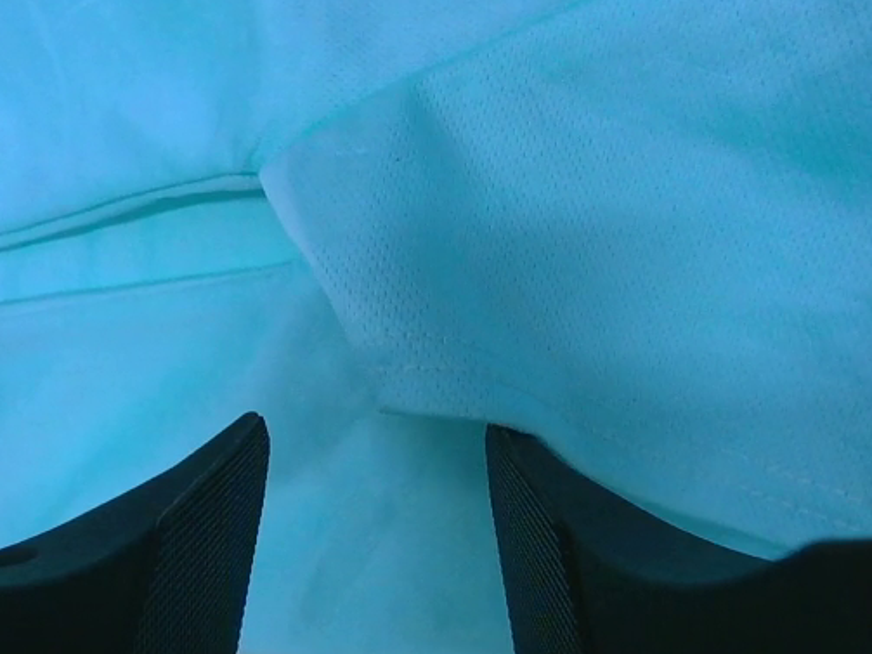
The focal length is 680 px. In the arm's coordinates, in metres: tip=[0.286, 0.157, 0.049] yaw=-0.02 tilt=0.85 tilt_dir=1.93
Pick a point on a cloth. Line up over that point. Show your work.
Cloth: at (389, 188)
Spot straight below the gripper: (388, 421)
Error right in the image ~ 0.000 m
Error up in the image ~ 0.054 m
Image right, in the arm's axes = (cos(yaw), sin(yaw)) = (cos(-0.02), sin(-0.02)) = (1.000, -0.020)
Image up, in the arm's axes = (-sin(yaw), cos(yaw)) = (0.020, 1.000)
Move = error right * image right + error up * image up = 0.000 * (1.000, -0.020) + 0.054 * (0.020, 1.000) = (0.001, 0.054) m
Goal = tip + move = (0.286, 0.157) + (0.001, 0.054) = (0.287, 0.211) m
Length of the move = sqrt(0.001**2 + 0.054**2) = 0.054 m
Lined up before the move (within 0.02 m)? 0.054 >= 0.02, so no
